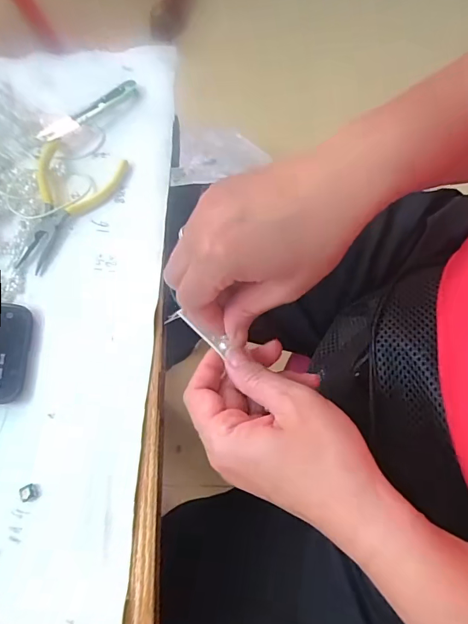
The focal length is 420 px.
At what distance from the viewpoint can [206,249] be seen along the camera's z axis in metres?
0.212

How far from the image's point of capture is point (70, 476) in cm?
29.2

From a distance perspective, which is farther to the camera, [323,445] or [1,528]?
[1,528]

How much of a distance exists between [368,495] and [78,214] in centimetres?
30.9

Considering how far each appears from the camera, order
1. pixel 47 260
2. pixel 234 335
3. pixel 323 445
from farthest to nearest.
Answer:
pixel 47 260 > pixel 234 335 > pixel 323 445

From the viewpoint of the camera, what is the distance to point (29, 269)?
349 mm

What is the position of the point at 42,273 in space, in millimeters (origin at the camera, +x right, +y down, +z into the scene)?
(-158, -32, 346)

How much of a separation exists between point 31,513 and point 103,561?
61mm

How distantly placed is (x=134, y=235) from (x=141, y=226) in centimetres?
1.0

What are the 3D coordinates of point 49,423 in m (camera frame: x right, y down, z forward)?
(-0.135, 0.081, 0.306)

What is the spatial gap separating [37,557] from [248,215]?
10.19 inches

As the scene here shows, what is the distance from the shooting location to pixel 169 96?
0.399m

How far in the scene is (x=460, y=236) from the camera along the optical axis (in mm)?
346

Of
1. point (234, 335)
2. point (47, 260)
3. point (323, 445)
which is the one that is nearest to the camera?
point (323, 445)

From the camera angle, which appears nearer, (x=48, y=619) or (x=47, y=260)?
(x=48, y=619)

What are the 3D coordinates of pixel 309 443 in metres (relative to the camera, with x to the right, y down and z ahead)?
(0.036, 0.064, 0.202)

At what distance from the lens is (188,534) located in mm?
433

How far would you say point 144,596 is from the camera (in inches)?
10.23

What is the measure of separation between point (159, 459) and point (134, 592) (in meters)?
0.079

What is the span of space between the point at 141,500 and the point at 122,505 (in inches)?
0.56

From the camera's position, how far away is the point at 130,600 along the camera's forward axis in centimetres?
26.1

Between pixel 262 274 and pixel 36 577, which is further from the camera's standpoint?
pixel 36 577

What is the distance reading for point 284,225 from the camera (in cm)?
20.8
